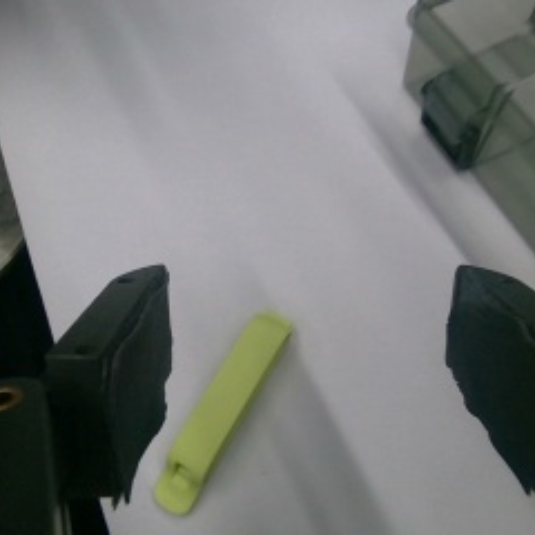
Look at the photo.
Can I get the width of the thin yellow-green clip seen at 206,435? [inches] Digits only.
0.5
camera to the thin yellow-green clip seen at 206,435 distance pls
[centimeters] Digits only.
14.3
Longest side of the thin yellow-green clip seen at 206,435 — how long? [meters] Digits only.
0.067
